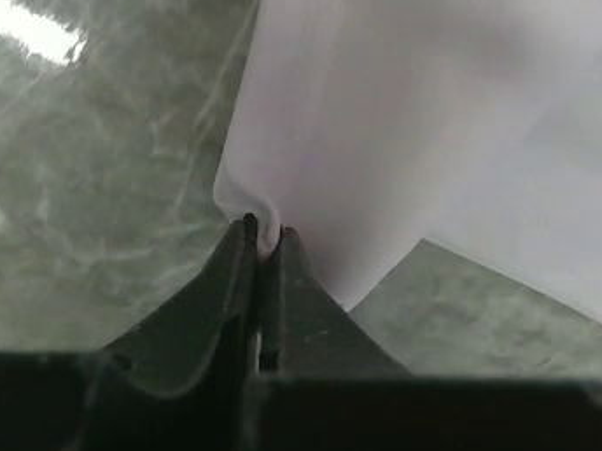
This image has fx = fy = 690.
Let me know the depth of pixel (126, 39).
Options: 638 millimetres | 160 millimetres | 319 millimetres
160 millimetres
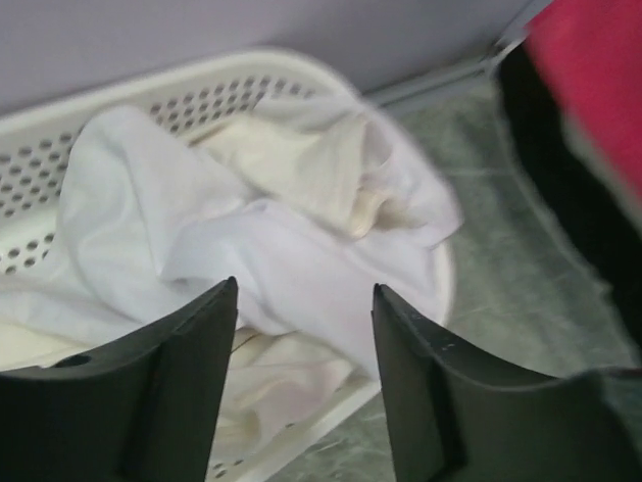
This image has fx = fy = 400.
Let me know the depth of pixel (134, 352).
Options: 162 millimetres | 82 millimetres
82 millimetres
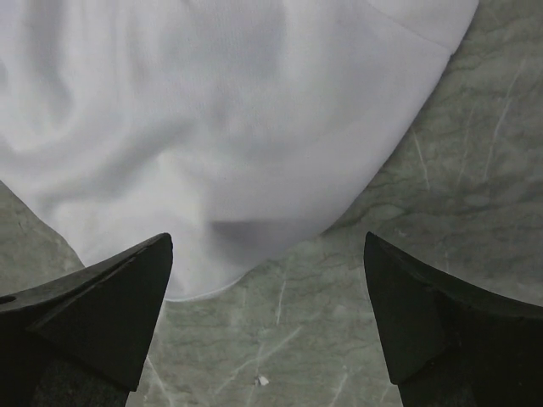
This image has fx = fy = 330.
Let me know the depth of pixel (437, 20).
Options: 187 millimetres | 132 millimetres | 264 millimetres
132 millimetres
